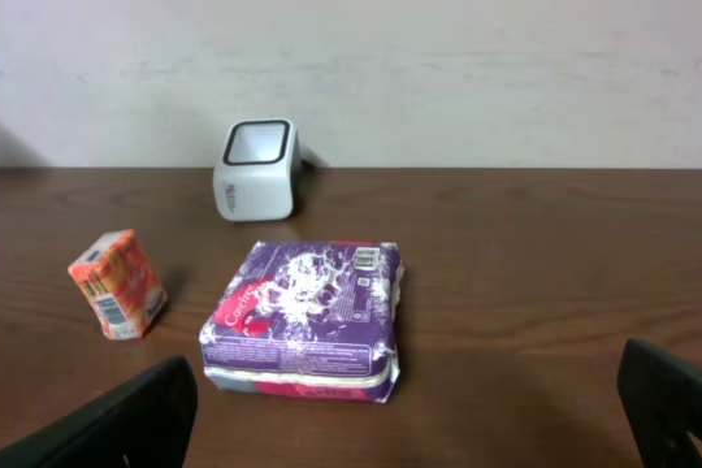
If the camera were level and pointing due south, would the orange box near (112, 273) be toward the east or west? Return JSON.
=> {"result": "east"}
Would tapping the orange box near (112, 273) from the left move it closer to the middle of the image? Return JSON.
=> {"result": "yes"}
